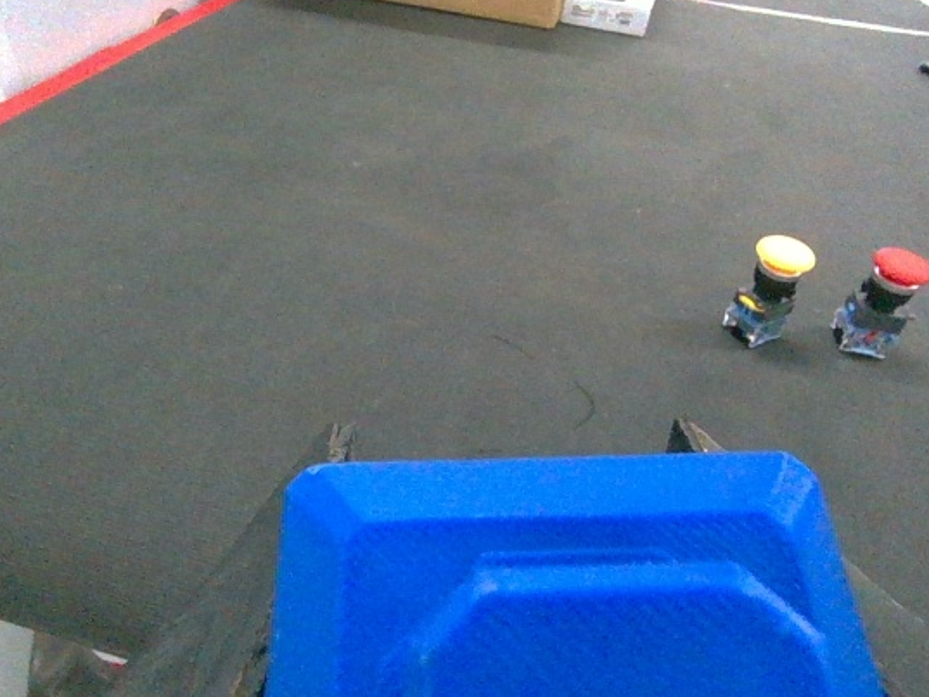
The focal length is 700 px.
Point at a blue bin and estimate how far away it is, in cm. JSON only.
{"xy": [661, 575], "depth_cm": 5.6}
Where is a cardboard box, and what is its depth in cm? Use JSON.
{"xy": [592, 12], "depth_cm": 112.0}
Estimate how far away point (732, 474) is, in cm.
6.5
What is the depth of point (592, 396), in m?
0.466
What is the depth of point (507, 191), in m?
0.683
